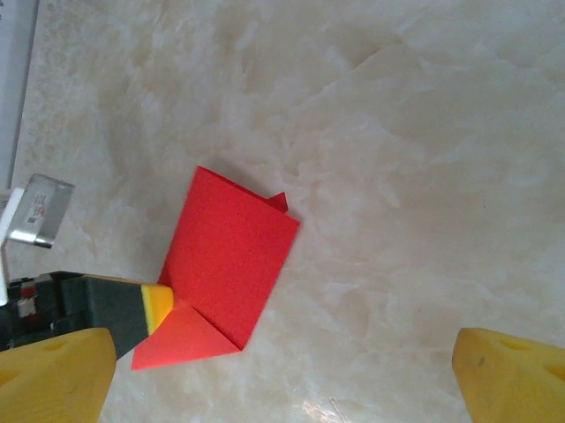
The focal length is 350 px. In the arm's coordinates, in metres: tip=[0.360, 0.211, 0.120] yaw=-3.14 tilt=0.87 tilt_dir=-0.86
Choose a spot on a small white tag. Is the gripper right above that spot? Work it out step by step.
Small white tag: at (40, 211)
Going straight down, the gripper lands at: (410, 311)
Offset right in the picture: about -0.180 m
Offset up in the picture: about 0.055 m
Picture right, in the arm's axes = (cos(yaw), sin(yaw)) = (cos(-3.14), sin(-3.14)) = (-1.000, -0.002)
Picture up, in the arm's axes = (-sin(yaw), cos(yaw)) = (0.002, -1.000)
Move = offset right * picture right + offset up * picture up = -0.180 * (-1.000, -0.002) + 0.055 * (0.002, -1.000) = (0.180, -0.055) m
New position = tip + move = (0.360, 0.211) + (0.180, -0.055) = (0.540, 0.156) m
Distance to move = sqrt(0.180^2 + (-0.055)^2) = 0.188 m
Lined up (within 0.02 m)? 0.188 >= 0.02, so no
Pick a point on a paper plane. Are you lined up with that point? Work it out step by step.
Paper plane: at (229, 256)
Going straight down, the gripper lands at: (410, 311)
Offset right in the picture: about -0.120 m
Offset up in the picture: about 0.031 m
Picture right, in the arm's axes = (cos(yaw), sin(yaw)) = (cos(-3.14), sin(-3.14)) = (-1.000, -0.002)
Picture up, in the arm's axes = (-sin(yaw), cos(yaw)) = (0.002, -1.000)
Move = offset right * picture right + offset up * picture up = -0.120 * (-1.000, -0.002) + 0.031 * (0.002, -1.000) = (0.120, -0.031) m
New position = tip + move = (0.360, 0.211) + (0.120, -0.031) = (0.480, 0.180) m
Distance to move = sqrt(0.120^2 + (-0.031)^2) = 0.124 m
Lined up (within 0.02 m)? 0.124 >= 0.02, so no
